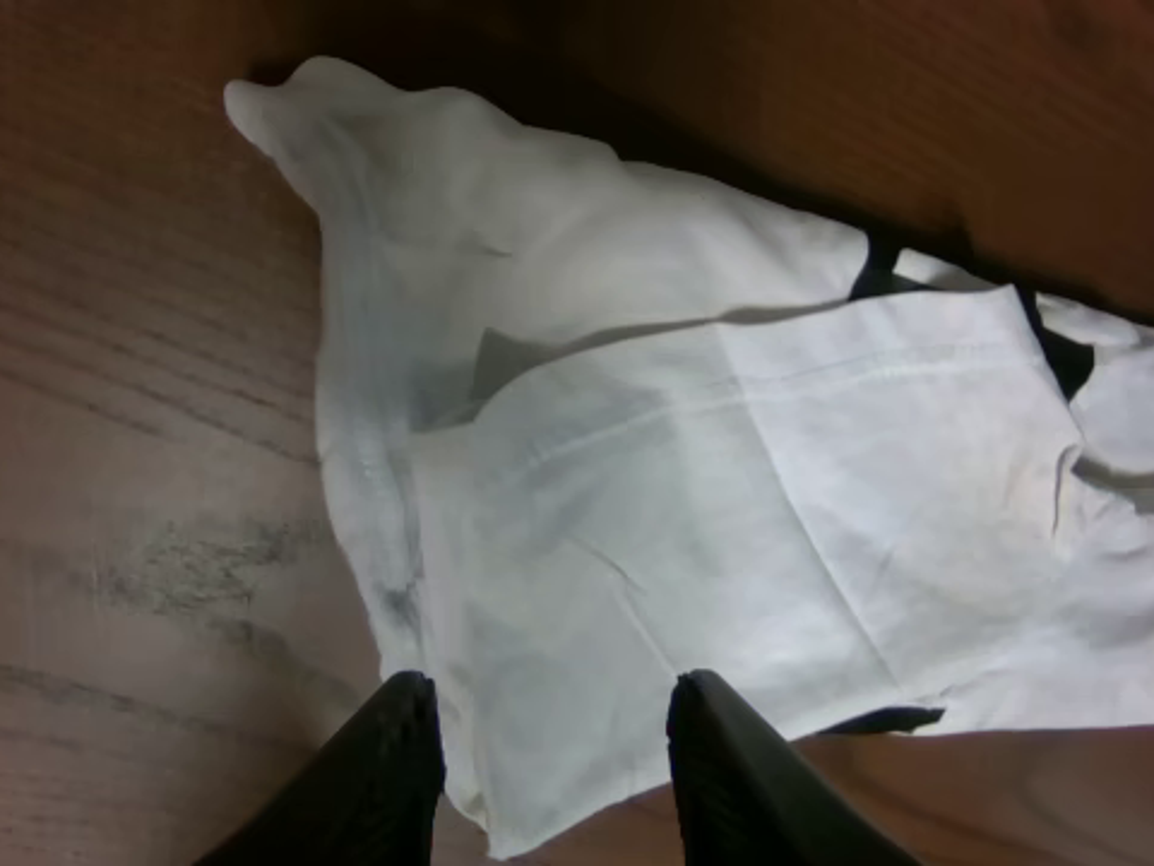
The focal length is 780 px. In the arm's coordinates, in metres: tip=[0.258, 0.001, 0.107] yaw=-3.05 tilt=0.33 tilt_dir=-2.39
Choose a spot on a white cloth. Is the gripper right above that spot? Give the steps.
White cloth: at (681, 465)
Going straight down, the gripper lands at: (441, 468)
Offset right in the image ≈ 0.062 m
Offset up in the image ≈ -0.003 m
Image right, in the arm's axes = (cos(yaw), sin(yaw)) = (cos(-3.05), sin(-3.05)) = (-0.996, -0.091)
Image up, in the arm's axes = (-sin(yaw), cos(yaw)) = (0.091, -0.996)
Move = offset right × image right + offset up × image up = 0.062 × (-0.996, -0.091) + (-0.003) × (0.091, -0.996) = (-0.062, -0.003) m
New position = tip + move = (0.258, 0.001) + (-0.062, -0.003) = (0.196, -0.002) m
Length of the move = √((-0.062)² + (-0.003)²) = 0.062 m
Lined up (within 0.02 m)? 0.062 ≥ 0.02, so no
